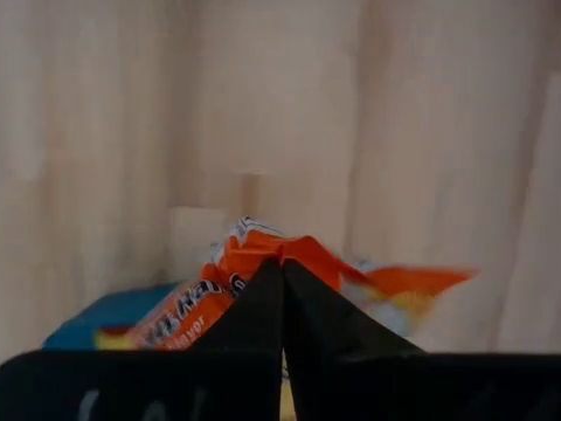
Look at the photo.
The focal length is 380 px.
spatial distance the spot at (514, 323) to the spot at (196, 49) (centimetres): 33.2
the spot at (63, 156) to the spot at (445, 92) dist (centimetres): 27.5
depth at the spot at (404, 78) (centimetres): 27.2
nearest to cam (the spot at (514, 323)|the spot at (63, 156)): spot at (63, 156)
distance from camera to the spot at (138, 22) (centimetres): 24.5
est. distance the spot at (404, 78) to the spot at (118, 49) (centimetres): 19.8
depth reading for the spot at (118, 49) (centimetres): 24.7
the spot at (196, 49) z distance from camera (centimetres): 25.3
